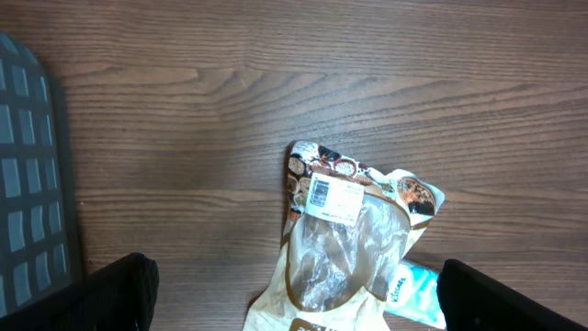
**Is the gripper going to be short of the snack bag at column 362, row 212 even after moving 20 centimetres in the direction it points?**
no

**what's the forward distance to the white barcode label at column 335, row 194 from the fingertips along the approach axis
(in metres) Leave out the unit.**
0.161

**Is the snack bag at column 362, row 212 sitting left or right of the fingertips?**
right

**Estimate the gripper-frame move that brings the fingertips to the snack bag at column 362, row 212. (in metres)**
right 0.061, down 0.085, forward 0.155

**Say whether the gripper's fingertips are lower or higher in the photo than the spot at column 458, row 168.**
lower

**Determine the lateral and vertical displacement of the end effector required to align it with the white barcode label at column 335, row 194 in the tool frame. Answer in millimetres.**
right 36, down 69

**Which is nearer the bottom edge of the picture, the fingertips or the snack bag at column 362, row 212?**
the fingertips

